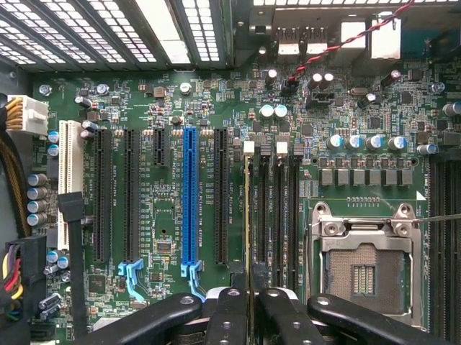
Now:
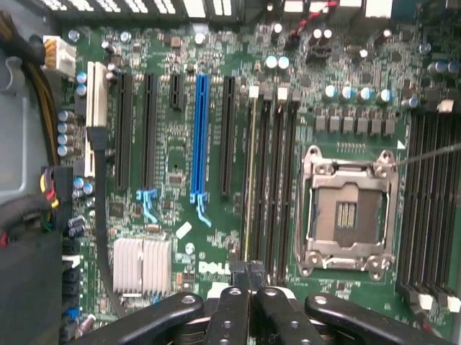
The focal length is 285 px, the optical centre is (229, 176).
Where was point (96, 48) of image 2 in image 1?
[71, 102]
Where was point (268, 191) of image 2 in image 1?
[271, 256]
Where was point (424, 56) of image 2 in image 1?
[438, 96]
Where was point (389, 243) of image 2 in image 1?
[416, 311]
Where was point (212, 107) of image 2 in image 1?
[203, 163]
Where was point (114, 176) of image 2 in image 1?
[93, 246]
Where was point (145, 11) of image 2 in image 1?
[123, 60]
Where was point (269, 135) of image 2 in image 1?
[269, 192]
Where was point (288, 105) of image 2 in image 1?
[289, 157]
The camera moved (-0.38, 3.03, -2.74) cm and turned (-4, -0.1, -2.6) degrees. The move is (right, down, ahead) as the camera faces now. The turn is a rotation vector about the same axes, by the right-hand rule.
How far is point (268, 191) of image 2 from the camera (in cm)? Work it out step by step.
Match in image 1: (271, 256)
Lens distortion: small
With the camera's turn undone = (271, 256) rotated by (4, 0.1, 2.6) degrees = (268, 237)
Parallax in y = 237 - 191 = 46 px
Pixels from centre = 237 - 176 = 61 px
Depth = (focal length × move down - pixels from centre × move ahead) / parallax = (285 × 3.03 - 61 × (-2.74)) / 46 = (863.55 - (-167.14)) / 46 = 1030.69 / 46 = 22.4 cm
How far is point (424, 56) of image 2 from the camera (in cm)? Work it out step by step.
Match in image 1: (438, 96)
Lens distortion: small
With the camera's turn undone = (438, 96) rotated by (4, 0.1, 2.6) degrees = (447, 84)
Parallax in y = 84 - 56 = 28 px
Pixels from centre = 84 - 176 = -92 px
Depth = (focal length × move down - pixels from centre × move ahead) / parallax = (285 × 3.03 - (-92) × (-2.74)) / 28 = (863.55 - 252.08) / 28 = 611.47 / 28 = 21.8 cm
